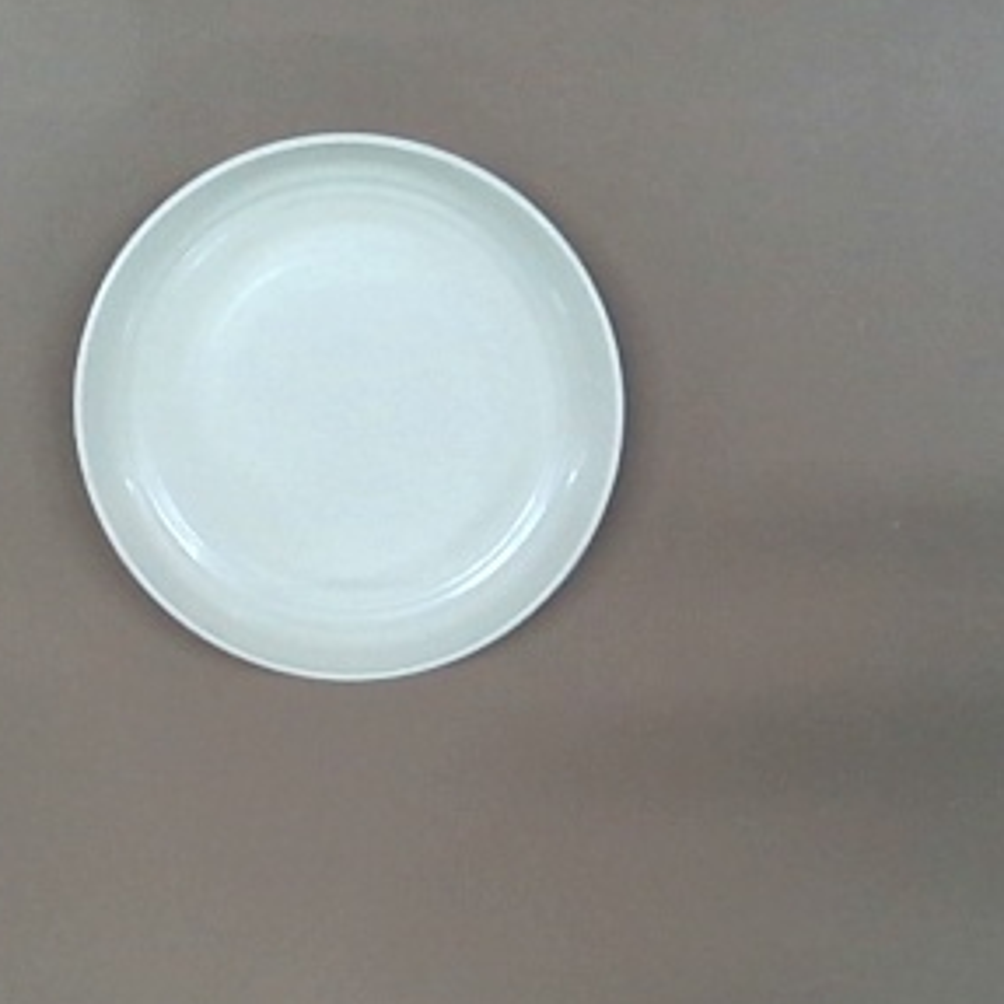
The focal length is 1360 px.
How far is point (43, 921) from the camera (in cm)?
57.4
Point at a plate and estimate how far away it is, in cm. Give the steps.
Position in the image: (351, 365)
Endpoints: (75, 405), (620, 405)
Span in the image = 620 - 75 = 545 px
Real span ≈ 19.8 cm
Distance from the camera = focal length * real span / span in the image = 1360 * 19.8 / 545 = 49.4 cm
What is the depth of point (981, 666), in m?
0.543
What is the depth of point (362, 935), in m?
0.576
